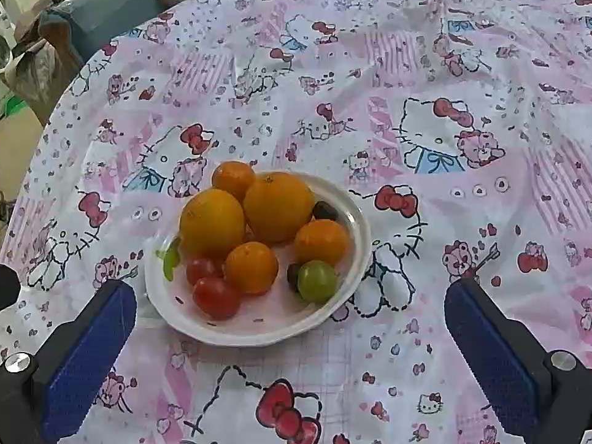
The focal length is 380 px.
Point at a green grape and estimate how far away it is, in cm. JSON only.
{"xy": [318, 281], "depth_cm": 27.5}
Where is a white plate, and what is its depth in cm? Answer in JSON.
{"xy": [238, 332], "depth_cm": 27.0}
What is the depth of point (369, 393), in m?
0.22
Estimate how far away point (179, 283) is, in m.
0.32
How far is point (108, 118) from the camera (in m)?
0.53
